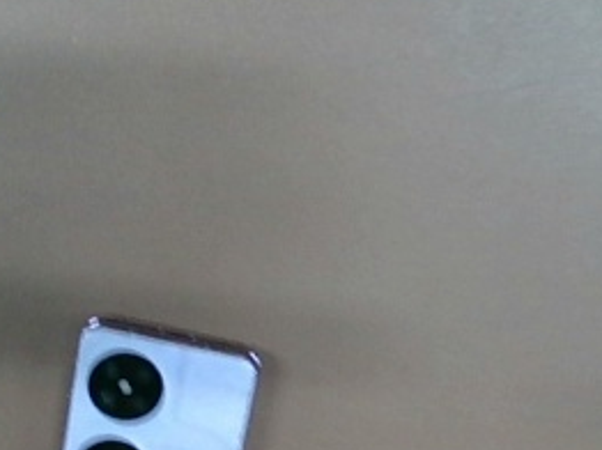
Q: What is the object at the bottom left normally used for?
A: Making calls and taking photos
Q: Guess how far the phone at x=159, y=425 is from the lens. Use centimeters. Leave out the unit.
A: 37.3
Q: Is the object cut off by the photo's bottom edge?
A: Yes, it is
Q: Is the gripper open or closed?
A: Can't tell; no gripper is visible
